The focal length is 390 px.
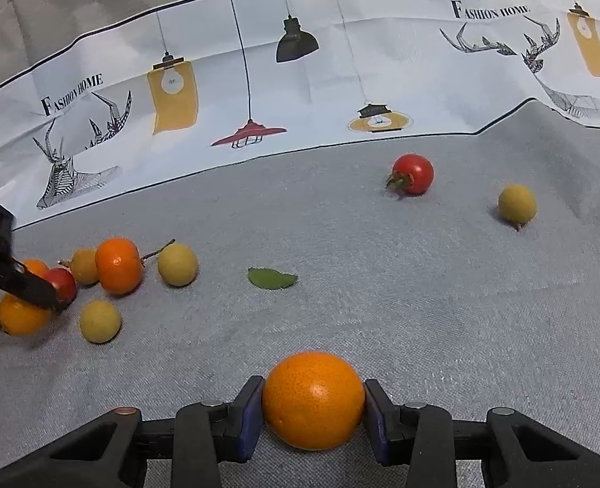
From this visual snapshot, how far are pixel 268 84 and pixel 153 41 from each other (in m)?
0.174

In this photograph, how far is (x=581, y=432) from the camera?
4.81 inches

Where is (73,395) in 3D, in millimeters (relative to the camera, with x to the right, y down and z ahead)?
(-130, 82, 188)

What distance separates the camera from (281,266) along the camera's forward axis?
0.243 metres

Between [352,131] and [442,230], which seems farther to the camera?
[352,131]

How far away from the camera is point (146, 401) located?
7.02 inches

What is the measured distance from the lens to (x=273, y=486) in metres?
0.134

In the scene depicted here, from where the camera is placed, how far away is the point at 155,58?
0.471 meters

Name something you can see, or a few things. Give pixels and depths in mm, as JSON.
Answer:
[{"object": "printed lamp-and-deer banner", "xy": [319, 45], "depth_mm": 471}, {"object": "yellow fruit", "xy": [518, 202], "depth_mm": 235}]

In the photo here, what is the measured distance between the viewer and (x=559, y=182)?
257 mm

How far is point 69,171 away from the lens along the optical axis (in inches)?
17.63

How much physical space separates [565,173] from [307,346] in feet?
0.796

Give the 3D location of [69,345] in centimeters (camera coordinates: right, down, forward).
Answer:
(-15.2, 6.1, 22.3)

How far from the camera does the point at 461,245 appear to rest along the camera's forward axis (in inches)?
9.01

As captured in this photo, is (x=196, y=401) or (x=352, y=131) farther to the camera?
(x=352, y=131)

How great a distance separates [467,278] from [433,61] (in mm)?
369

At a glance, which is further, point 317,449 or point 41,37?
point 41,37

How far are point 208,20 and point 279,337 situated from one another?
45.3 centimetres
